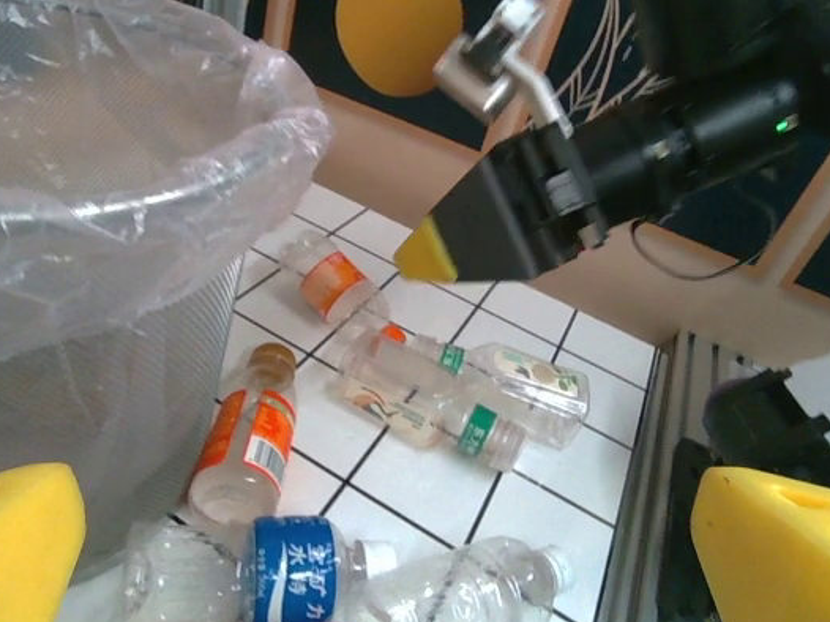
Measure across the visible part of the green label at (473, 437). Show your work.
Actual size: about 3.9 cm
Opposite edges: (466, 454), (487, 409)
Size in pixels = sqrt((487 - 466)^2 + (454 - 409)^2) = 50 px
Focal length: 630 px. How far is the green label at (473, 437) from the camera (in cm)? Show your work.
Distance = focal length * actual size / size in pixels = 630 * 3.9 / 50 = 49.1 cm
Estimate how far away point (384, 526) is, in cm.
45.6
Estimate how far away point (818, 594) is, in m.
0.070
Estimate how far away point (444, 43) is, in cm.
77.6
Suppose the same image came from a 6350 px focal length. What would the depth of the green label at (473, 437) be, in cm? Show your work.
Distance = focal length * actual size / size in pixels = 6350 * 3.9 / 50 = 495.3 cm
